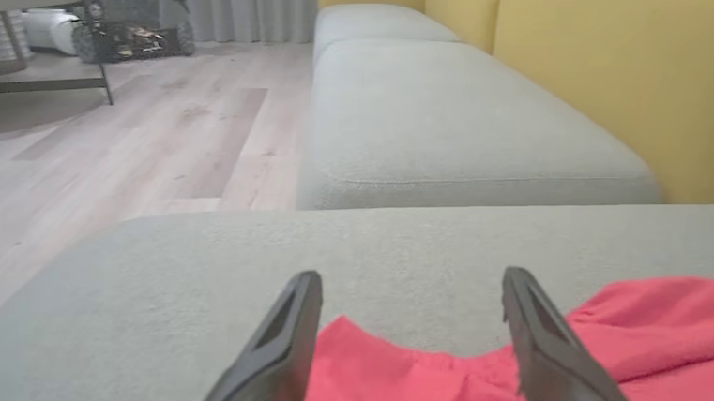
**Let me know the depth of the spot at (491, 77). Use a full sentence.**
Measured from the camera, the spot at (491, 77) is 105.6 cm away.

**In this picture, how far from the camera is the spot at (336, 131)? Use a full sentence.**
The estimated depth of the spot at (336, 131) from the camera is 77.2 cm.

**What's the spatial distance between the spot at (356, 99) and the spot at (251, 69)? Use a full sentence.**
Measured point to point, the spot at (356, 99) and the spot at (251, 69) are 210.2 cm apart.

